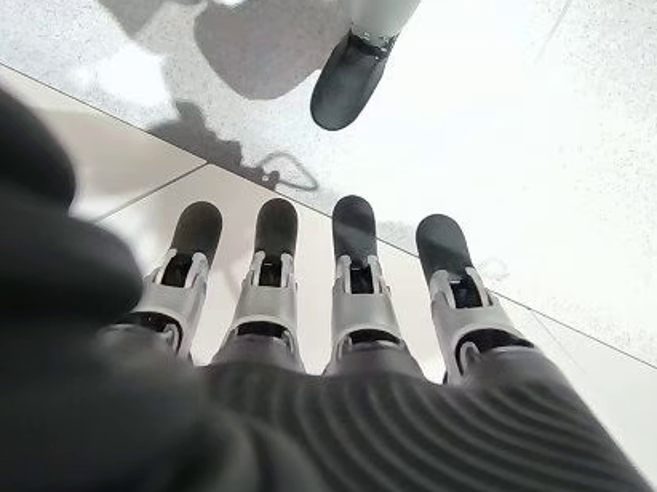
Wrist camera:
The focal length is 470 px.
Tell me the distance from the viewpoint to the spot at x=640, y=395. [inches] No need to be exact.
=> 20 in
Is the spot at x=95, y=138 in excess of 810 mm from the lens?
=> no
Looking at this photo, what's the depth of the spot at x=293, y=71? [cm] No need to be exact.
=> 58 cm
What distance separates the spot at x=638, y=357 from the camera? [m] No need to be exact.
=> 0.68 m
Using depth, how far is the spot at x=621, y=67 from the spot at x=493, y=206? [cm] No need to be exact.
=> 20 cm
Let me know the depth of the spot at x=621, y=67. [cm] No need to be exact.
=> 56 cm
